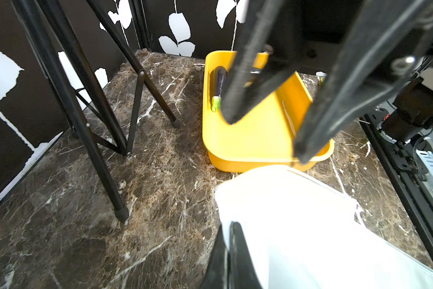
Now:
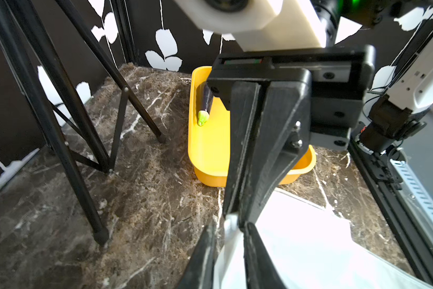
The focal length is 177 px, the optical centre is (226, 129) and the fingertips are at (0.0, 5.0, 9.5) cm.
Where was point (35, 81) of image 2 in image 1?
[57, 64]
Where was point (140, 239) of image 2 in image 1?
[157, 218]
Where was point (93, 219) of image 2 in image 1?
[114, 198]
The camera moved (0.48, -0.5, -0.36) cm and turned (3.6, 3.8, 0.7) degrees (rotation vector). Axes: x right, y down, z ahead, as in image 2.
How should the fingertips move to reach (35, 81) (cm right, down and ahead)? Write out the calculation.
In image 1: (57, 64)
Lens distortion: small
With the camera's turn undone = (57, 64) rotated by (-3.6, -3.8, -0.7) degrees = (36, 75)
Disparity in y = 75 - 81 = -6 px, too small to triangulate
Depth by eye ≈ 16.6 cm
Right of the camera ≈ -18.0 cm
Down from the camera ≈ -4.2 cm
Offset = (right, down, depth) - fingertips = (-18.0, -4.2, 16.6) - (0.0, 5.0, 9.5) = (-18.0, -9.2, 7.1) cm
Between the fingers? no
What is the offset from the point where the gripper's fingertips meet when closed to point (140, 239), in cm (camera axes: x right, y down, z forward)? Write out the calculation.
In image 1: (157, 218)
Lens distortion: small
With the camera's turn undone = (157, 218) rotated by (-3.6, -3.8, -0.7) degrees = (142, 236)
Disparity in y = 236 - 239 = -3 px, too small to triangulate
Depth by eye ≈ 28.0 cm
Right of the camera ≈ -13.7 cm
Down from the camera ≈ 16.2 cm
Offset = (right, down, depth) - fingertips = (-13.7, 16.2, 28.0) - (0.0, 5.0, 9.5) = (-13.7, 11.2, 18.5) cm
Between the fingers? no
